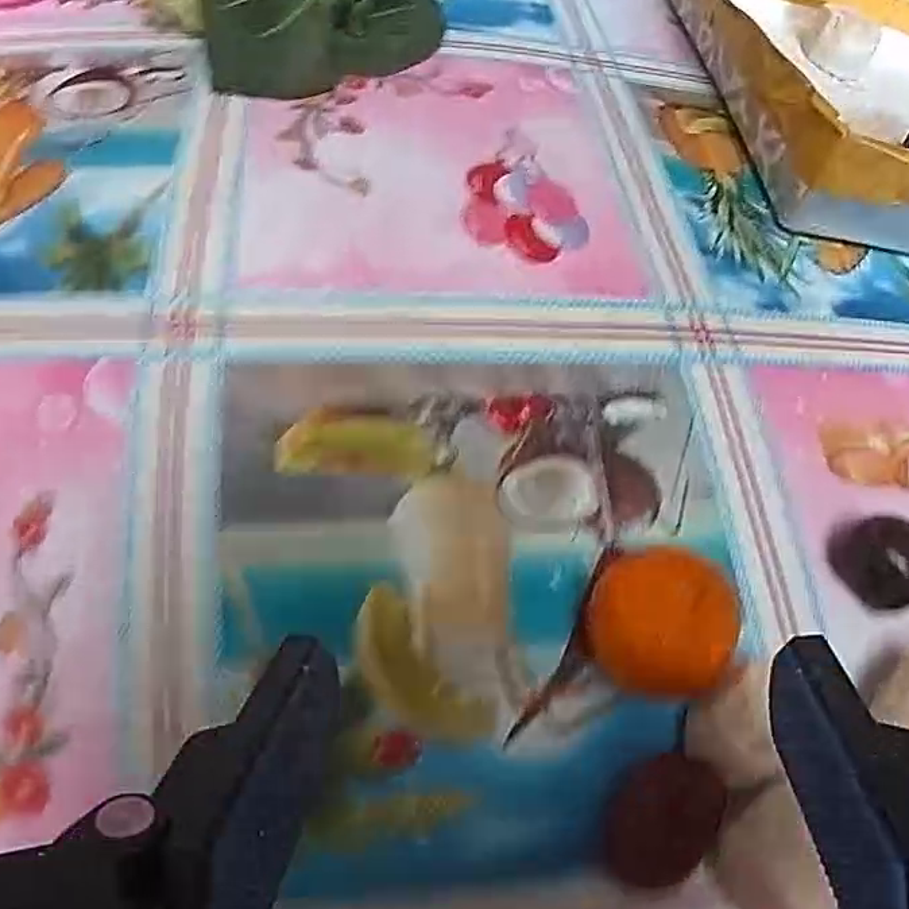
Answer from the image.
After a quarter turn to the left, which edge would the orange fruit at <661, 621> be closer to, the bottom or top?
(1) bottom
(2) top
2
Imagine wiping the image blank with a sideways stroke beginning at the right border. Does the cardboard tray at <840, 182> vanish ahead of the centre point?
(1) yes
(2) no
1
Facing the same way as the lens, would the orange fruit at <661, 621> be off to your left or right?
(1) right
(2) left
1
